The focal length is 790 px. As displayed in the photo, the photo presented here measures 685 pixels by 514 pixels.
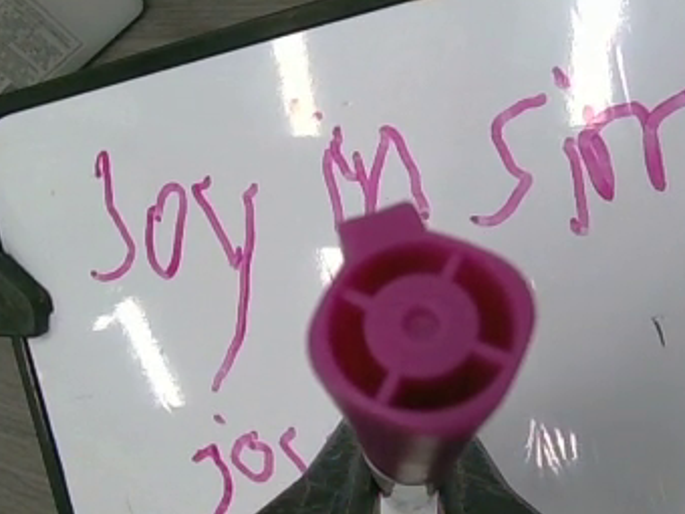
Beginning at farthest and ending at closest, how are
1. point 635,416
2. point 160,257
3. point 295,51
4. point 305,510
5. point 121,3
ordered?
point 121,3 → point 160,257 → point 295,51 → point 635,416 → point 305,510

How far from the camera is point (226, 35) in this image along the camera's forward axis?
0.201 m

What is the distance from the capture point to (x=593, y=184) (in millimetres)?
166

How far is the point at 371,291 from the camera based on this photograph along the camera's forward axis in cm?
6.3

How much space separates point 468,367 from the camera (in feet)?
0.197

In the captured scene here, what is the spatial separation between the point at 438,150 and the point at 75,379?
0.132 m

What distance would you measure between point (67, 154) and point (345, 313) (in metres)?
0.185

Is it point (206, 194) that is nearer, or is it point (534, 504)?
point (534, 504)

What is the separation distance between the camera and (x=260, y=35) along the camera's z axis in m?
0.197

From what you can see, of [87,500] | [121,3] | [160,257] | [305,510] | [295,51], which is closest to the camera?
[305,510]

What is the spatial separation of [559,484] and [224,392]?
0.093 meters

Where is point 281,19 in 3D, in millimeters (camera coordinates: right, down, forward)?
(-14, -55, 194)

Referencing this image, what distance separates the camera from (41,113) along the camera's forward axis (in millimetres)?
231

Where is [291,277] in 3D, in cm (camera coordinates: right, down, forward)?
(-1.3, 0.5, 20.2)

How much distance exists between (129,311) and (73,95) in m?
0.060

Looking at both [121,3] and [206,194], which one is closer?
[206,194]

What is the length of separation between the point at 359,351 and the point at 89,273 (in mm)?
184

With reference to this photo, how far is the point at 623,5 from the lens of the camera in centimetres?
15.8

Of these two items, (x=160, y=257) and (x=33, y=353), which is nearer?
(x=160, y=257)

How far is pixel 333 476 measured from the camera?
0.357 ft

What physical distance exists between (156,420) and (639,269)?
0.462 ft

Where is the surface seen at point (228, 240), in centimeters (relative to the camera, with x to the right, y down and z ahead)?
(-2.9, -0.4, 20.9)

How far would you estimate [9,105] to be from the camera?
23.7cm
